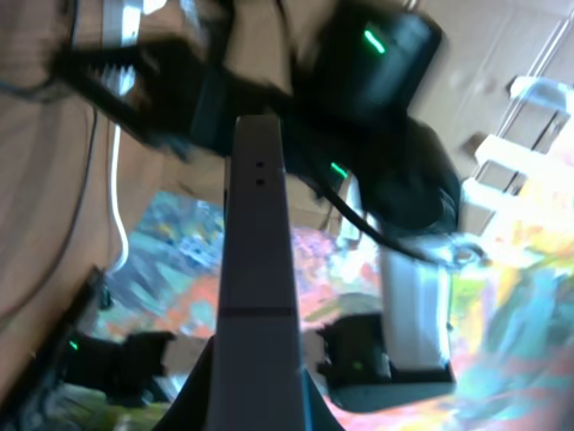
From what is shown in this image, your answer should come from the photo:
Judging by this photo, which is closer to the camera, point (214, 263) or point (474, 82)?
point (474, 82)

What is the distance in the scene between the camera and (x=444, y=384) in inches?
15.62

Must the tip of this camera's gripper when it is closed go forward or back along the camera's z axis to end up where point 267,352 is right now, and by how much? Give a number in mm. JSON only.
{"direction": "back", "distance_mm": 28}

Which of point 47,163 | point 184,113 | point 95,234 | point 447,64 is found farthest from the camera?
point 447,64

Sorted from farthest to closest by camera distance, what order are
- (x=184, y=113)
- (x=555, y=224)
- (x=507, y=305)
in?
(x=507, y=305) → (x=555, y=224) → (x=184, y=113)

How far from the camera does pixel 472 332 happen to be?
1264 mm

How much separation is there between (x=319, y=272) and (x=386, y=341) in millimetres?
738

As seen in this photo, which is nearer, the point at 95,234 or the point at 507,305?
the point at 95,234

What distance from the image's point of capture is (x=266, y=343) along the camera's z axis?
2.68 inches

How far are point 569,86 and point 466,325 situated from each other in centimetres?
71.9

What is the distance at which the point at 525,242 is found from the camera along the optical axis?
3.616 feet

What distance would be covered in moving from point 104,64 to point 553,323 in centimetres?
144.8

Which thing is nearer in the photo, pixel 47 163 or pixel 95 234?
pixel 47 163

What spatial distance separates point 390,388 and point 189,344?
0.24m

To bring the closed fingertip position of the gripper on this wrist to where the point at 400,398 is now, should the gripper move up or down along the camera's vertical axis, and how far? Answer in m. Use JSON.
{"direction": "down", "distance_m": 0.152}

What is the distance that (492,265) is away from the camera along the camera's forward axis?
1139mm

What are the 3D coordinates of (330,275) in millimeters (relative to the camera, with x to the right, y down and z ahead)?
(123, 175, 1140)

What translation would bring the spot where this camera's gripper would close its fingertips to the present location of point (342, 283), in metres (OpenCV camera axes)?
(0.168, 0.164, 1.059)

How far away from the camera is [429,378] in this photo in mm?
394

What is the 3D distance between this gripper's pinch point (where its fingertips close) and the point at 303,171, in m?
0.18

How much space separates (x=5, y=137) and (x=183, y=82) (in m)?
0.19

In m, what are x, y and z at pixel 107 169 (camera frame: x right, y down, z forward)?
(-0.264, -0.068, 0.549)

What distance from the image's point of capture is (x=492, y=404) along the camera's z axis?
1429 millimetres

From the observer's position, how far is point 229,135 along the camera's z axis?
24.5 cm

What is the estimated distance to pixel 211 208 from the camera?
3.366 feet

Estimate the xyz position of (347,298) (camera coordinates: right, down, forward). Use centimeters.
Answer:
(17.8, 25.0, 118.6)
